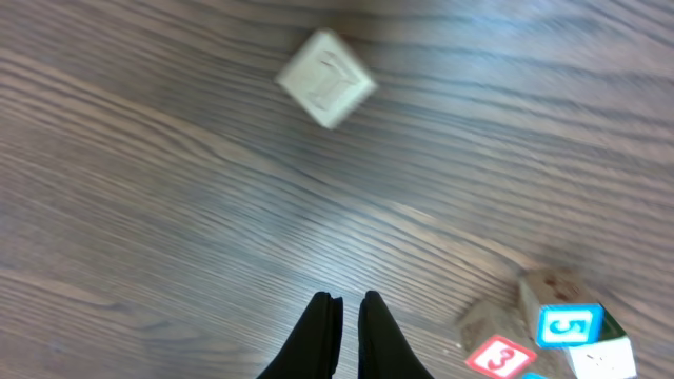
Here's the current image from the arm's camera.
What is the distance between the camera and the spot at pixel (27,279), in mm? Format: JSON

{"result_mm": 256}

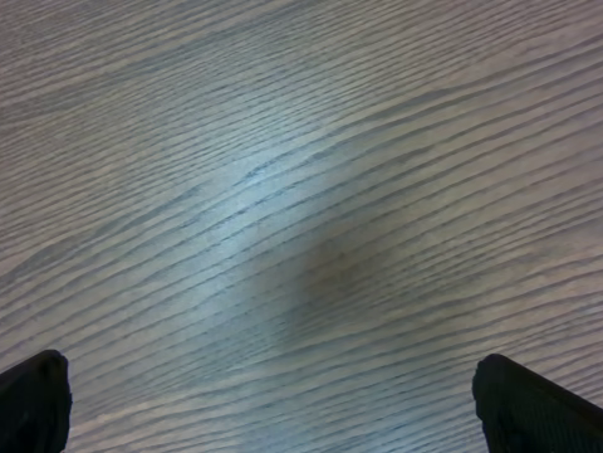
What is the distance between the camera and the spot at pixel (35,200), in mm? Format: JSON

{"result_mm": 262}

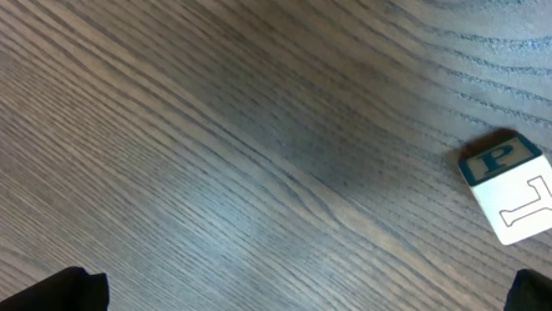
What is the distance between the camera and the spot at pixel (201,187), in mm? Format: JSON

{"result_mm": 222}

